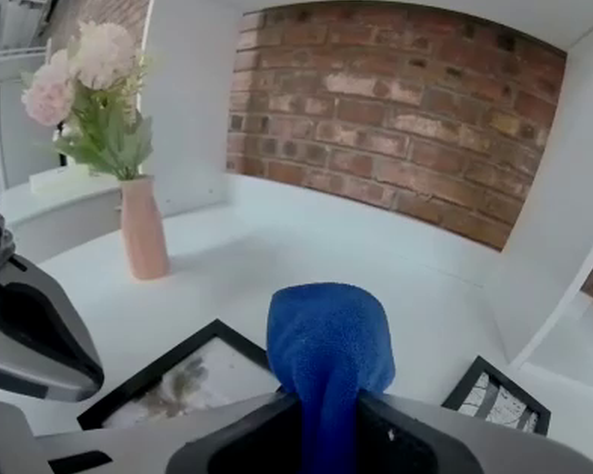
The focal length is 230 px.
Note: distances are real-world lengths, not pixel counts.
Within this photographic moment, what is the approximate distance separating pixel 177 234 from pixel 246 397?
36.9cm

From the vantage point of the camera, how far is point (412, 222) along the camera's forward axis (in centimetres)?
43.1

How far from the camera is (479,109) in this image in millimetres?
368

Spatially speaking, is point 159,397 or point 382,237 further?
point 382,237

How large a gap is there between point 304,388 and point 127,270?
0.340m

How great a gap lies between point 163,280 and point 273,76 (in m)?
0.566

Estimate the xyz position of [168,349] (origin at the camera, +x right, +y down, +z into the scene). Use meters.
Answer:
(-0.128, 0.102, 0.192)

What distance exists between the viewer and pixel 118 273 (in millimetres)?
297

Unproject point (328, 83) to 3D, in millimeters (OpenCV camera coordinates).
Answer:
(65, -370, 512)

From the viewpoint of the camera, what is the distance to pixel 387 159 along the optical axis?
1.630ft

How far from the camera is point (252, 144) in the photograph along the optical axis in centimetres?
66.2

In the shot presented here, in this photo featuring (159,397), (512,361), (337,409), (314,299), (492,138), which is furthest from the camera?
(492,138)

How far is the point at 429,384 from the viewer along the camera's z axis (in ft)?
0.566

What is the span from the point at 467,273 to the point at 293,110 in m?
0.564

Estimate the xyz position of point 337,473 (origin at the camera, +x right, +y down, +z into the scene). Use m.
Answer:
(0.014, 0.097, 0.063)

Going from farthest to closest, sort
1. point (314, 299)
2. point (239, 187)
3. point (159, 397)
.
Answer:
point (239, 187), point (159, 397), point (314, 299)

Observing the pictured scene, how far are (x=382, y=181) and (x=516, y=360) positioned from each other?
44.2 centimetres

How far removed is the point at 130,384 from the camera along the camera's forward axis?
14.2cm

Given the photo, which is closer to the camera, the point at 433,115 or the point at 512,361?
the point at 512,361

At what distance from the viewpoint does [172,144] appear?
49.1 cm

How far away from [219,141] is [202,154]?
0.212 ft

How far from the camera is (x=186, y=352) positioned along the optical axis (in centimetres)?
17.9

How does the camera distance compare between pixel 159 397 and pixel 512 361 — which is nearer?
pixel 159 397
